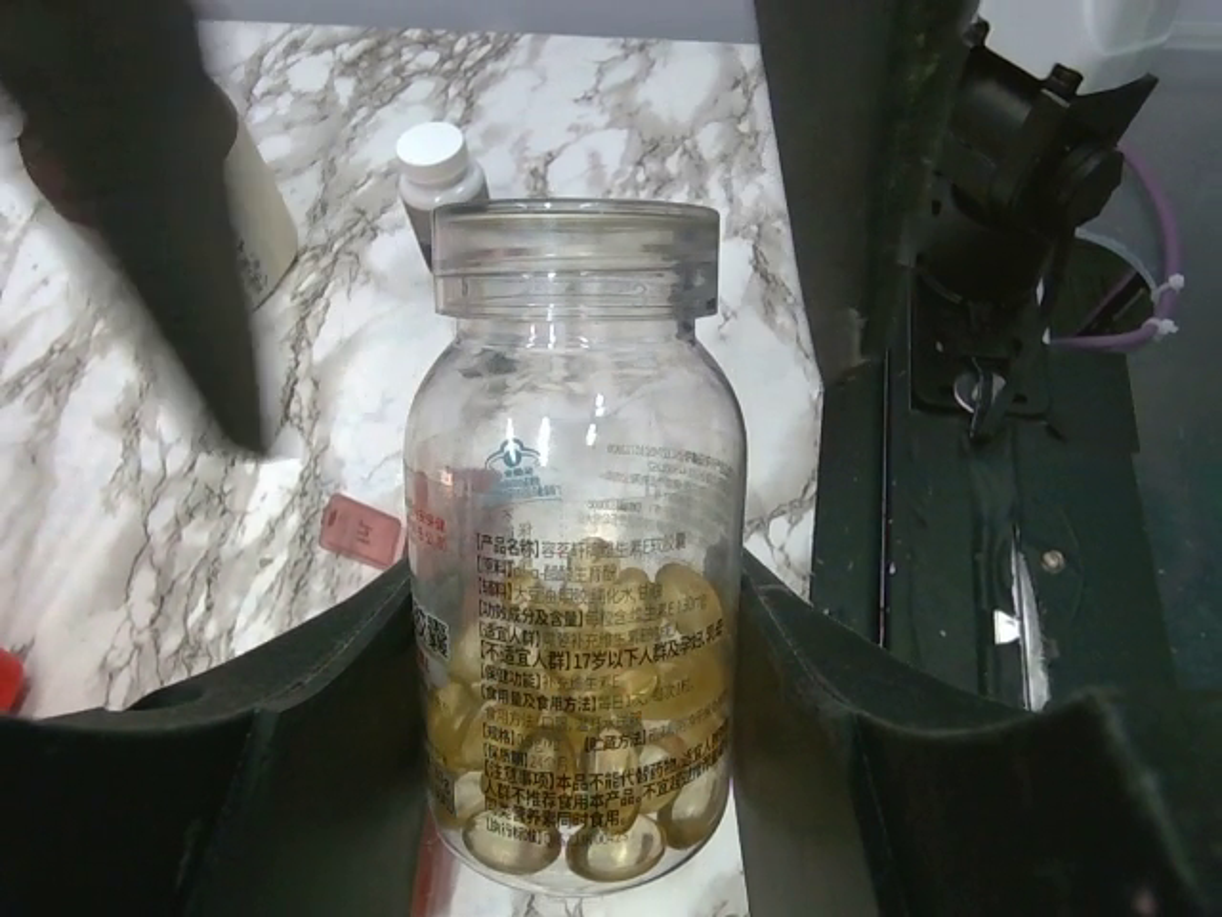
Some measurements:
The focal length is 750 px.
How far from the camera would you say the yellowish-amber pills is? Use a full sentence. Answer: The yellowish-amber pills sit 99 mm from the camera.
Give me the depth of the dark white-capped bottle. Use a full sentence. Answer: The picture puts the dark white-capped bottle at a depth of 413 mm.
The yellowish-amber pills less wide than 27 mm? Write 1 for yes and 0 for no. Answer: 0
